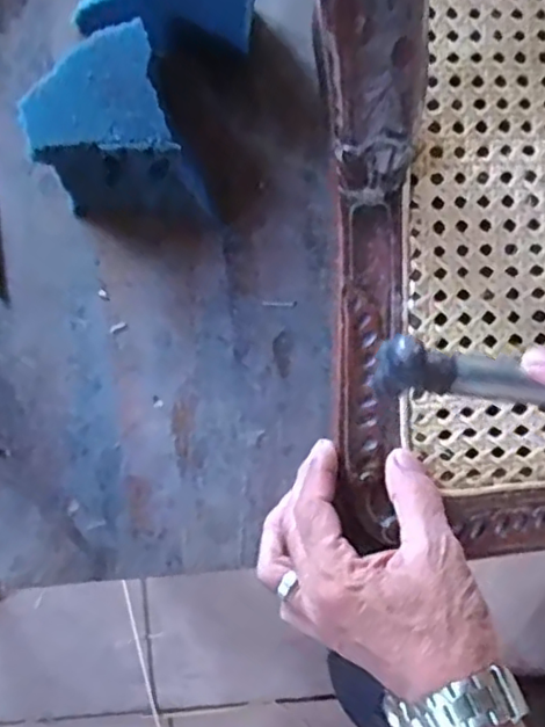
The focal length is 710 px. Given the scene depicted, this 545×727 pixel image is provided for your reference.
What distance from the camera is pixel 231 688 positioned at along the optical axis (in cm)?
102.8

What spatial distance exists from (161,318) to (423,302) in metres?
0.159

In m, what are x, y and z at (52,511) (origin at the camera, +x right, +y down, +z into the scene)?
(-0.131, 0.089, 0.416)

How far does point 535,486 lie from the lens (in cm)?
39.8

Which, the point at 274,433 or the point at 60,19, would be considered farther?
the point at 60,19

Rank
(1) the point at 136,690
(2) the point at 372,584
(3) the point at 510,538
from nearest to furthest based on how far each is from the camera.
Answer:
(2) the point at 372,584 → (3) the point at 510,538 → (1) the point at 136,690

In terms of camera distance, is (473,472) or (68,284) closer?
(473,472)

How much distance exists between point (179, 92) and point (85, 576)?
0.991 feet

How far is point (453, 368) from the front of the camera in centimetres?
31.6

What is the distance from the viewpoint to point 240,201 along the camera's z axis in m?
0.459

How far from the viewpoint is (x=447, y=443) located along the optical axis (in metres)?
0.401

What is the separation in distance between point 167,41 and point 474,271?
23.3 centimetres

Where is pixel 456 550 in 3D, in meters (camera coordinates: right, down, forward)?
(0.090, 0.092, 0.345)

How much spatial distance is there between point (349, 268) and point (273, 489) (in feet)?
0.456

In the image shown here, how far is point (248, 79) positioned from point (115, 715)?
916mm

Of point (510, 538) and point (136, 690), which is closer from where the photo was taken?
point (510, 538)

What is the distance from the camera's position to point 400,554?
35.2 cm

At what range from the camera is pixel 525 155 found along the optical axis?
1.394ft

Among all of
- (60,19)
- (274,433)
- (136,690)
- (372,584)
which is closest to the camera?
(372,584)

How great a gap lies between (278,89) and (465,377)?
25.4 centimetres

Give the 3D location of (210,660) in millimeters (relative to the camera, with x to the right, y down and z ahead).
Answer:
(-93, 445, 1034)

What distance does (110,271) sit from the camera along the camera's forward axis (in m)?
0.449

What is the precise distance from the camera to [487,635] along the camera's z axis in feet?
1.078
